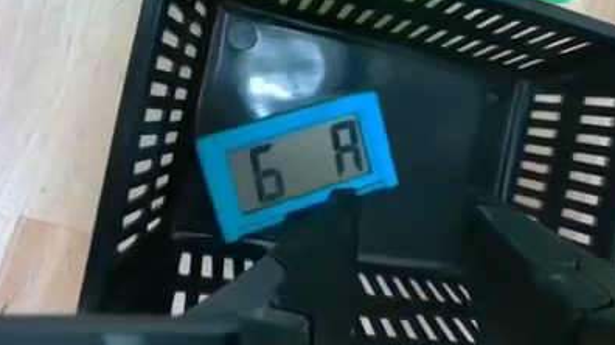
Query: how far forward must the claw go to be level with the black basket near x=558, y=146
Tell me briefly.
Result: Still 78 millimetres.
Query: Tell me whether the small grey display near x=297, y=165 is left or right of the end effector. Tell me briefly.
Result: For the small grey display near x=297, y=165, it's left.
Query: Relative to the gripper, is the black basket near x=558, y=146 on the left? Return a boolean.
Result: False
